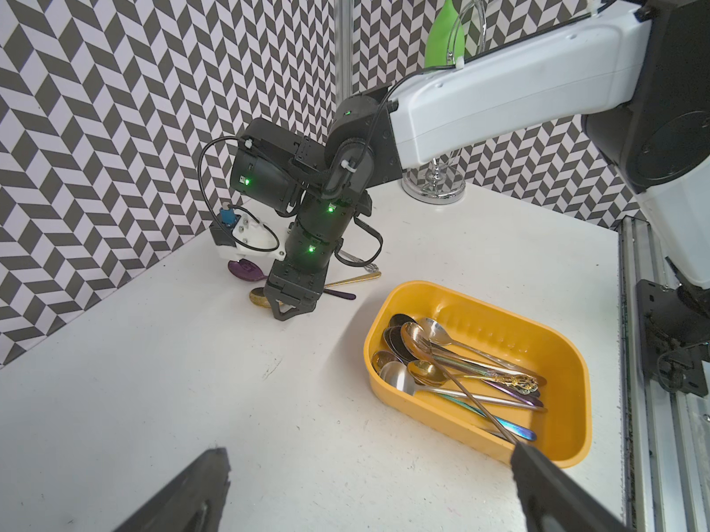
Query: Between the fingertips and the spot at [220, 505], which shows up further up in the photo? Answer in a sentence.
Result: The fingertips are further up in the photo.
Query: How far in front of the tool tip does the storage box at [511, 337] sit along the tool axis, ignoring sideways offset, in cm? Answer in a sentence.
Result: The forward distance from the fingertips along the gripper's axis to the storage box at [511, 337] is 26 centimetres.
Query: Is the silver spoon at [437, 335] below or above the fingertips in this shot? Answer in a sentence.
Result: In the shot, the silver spoon at [437, 335] is above the fingertips.
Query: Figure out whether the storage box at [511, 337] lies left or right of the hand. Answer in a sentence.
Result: Compared with the jaws, the storage box at [511, 337] is off to the right.
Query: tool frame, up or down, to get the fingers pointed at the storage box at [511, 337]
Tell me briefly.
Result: Move down.
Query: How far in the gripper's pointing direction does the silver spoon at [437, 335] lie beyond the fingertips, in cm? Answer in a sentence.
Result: The approach depth from the fingertips to the silver spoon at [437, 335] is about 27 centimetres.
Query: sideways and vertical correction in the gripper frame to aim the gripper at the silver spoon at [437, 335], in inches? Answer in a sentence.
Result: The gripper should go 5 inches to the right and 6 inches down.
